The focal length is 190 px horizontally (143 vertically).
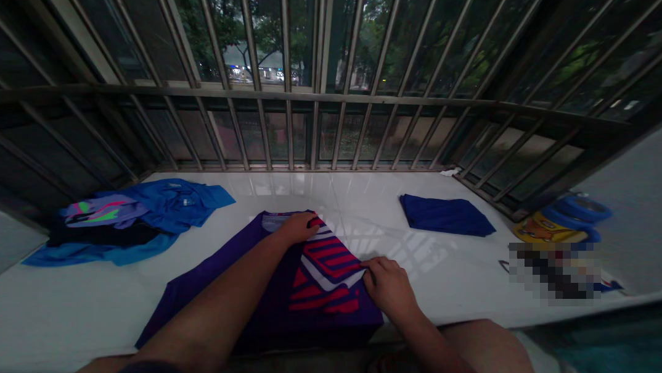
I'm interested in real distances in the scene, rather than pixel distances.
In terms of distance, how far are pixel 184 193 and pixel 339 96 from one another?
2.232 feet

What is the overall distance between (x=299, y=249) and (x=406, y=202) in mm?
443

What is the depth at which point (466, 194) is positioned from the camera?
2.952ft

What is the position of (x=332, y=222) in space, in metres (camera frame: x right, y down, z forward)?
(0.005, 0.293, 1.252)

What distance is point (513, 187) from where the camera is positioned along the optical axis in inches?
30.00

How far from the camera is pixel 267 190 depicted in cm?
101.4

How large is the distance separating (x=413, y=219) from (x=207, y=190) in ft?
2.469

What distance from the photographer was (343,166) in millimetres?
946

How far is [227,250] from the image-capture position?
0.526 metres

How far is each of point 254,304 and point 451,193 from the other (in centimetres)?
94.7

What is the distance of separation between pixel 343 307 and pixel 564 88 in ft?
3.266

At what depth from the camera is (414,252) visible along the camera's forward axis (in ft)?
4.942

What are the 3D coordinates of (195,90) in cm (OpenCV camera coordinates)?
(-44.5, -41.7, 56.7)

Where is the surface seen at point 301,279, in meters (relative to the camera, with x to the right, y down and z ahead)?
(-0.073, 0.292, 0.489)

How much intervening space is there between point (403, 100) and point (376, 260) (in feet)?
2.277

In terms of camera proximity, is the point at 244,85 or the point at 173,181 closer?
the point at 244,85

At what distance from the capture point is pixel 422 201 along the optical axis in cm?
74.7

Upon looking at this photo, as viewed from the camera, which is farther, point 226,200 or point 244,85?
point 226,200

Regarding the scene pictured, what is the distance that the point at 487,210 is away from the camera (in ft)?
2.665

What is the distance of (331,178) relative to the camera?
0.987 m
